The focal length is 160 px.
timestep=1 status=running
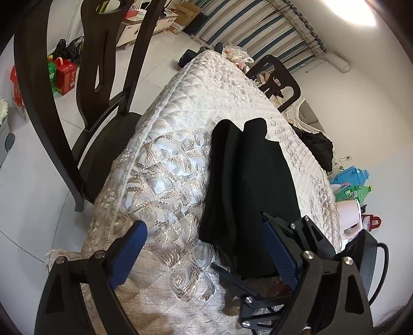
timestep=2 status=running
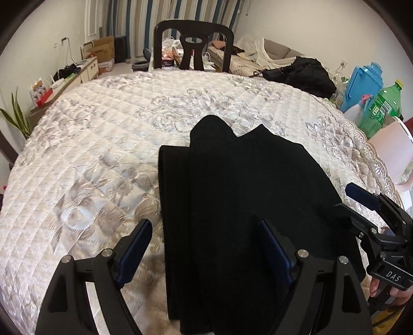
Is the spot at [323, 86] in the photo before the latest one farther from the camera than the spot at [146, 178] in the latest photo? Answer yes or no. yes
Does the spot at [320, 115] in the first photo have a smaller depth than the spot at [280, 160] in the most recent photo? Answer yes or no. no
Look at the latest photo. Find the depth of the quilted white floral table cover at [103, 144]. approx. 17.9cm
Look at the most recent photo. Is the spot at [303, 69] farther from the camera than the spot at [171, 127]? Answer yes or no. yes
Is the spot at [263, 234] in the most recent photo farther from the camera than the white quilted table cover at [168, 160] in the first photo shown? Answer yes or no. no
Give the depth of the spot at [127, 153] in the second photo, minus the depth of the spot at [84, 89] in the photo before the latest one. -3.0cm
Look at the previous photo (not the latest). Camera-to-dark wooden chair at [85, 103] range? approx. 23.9cm
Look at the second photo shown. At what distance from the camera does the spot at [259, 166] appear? approx. 17.1cm
